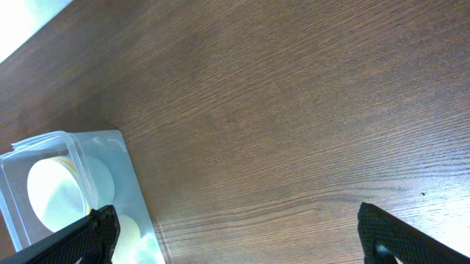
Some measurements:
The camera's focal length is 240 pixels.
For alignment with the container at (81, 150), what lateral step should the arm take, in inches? left 7.6 inches
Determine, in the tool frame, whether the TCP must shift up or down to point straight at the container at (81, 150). down
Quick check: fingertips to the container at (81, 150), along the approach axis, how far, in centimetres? about 18.9 centimetres
